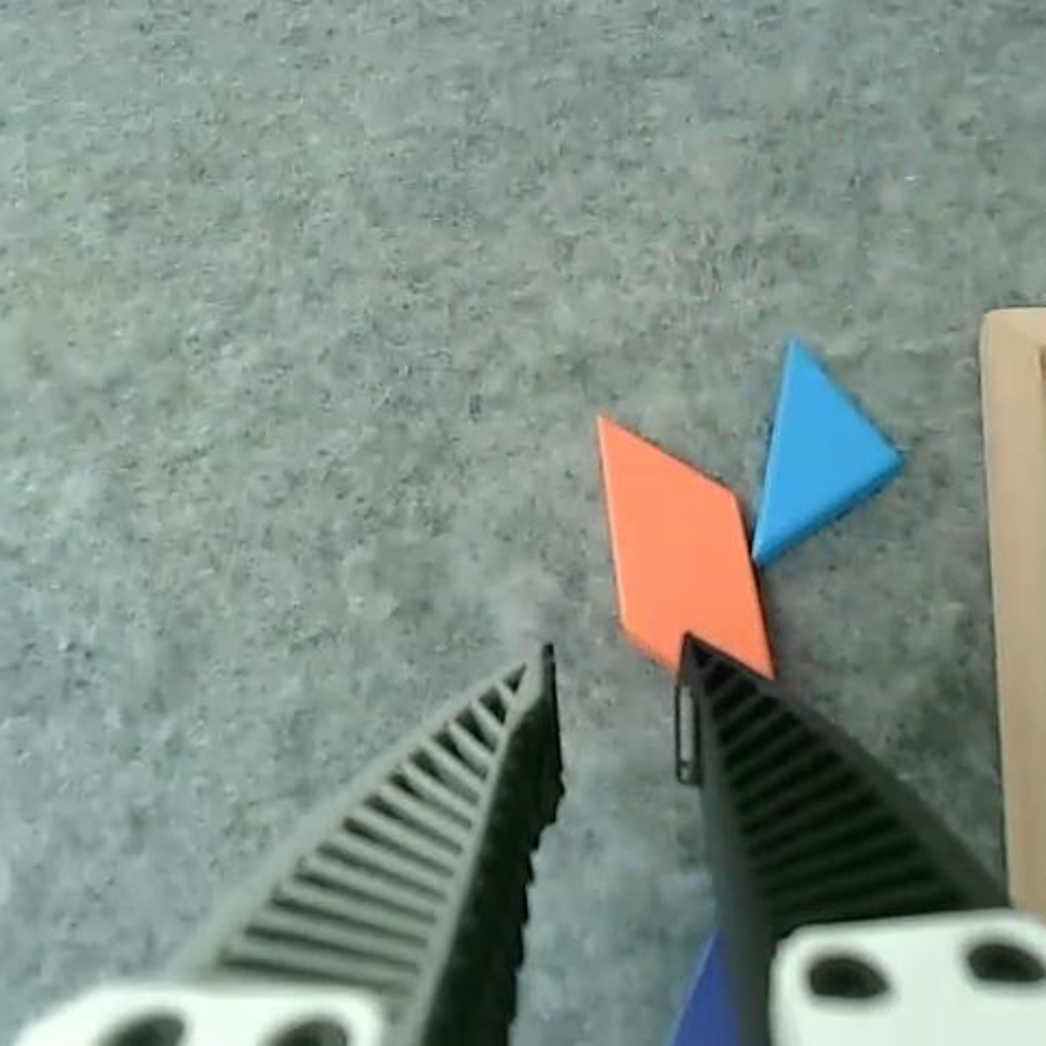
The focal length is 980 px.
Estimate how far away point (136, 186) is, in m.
0.259
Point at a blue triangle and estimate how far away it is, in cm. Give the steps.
Location: (826, 456)
Edge pixels: (771, 451), (895, 473)
Apparent span = √((895 - 771)² + (473 - 451)²) = 126 px
Real span ≈ 2.4 cm
Depth = focal length · real span / apparent span = 980 · 2.4 / 126 = 18.7 cm
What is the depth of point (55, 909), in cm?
17.7
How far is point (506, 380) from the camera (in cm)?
21.5
